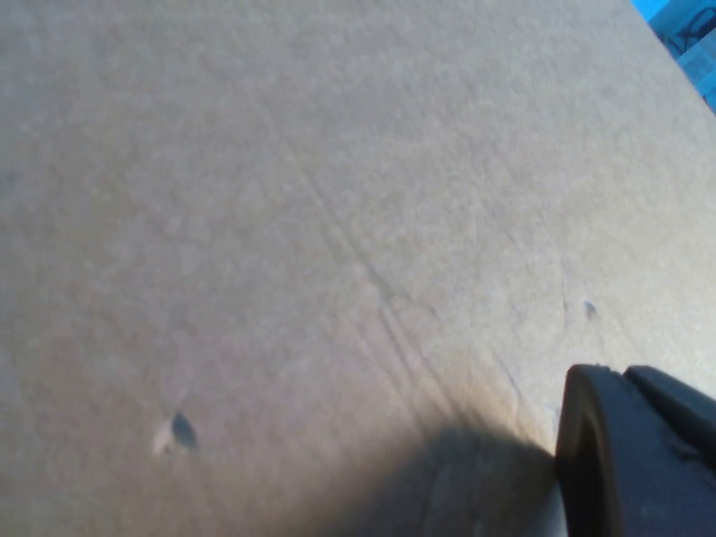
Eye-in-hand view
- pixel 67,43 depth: 10.7 centimetres.
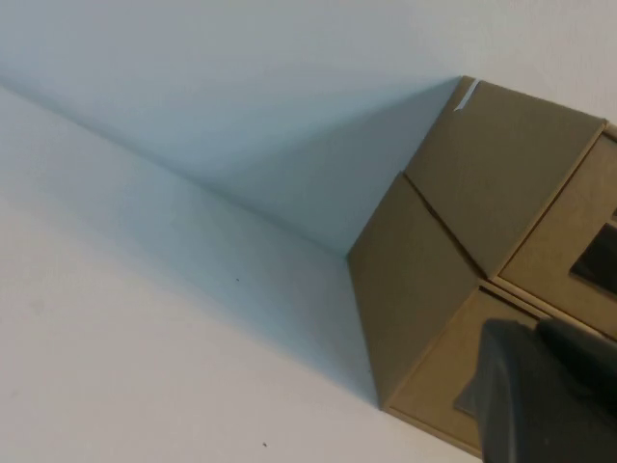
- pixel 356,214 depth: 80.3 centimetres.
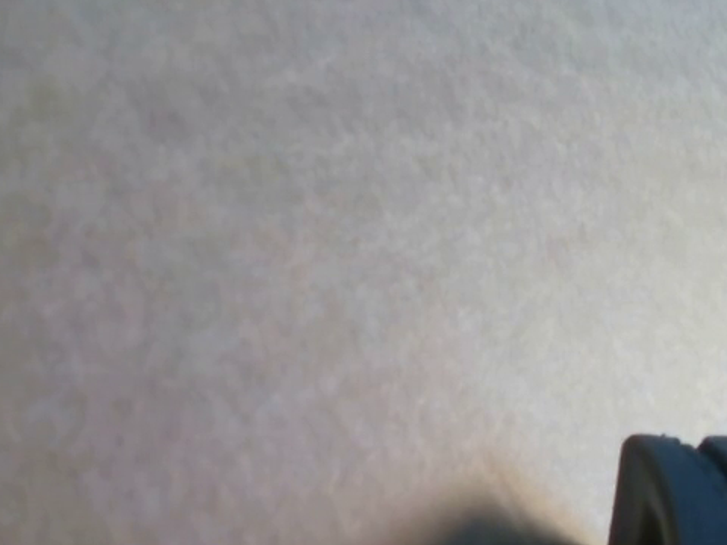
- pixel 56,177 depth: 9.7 centimetres.
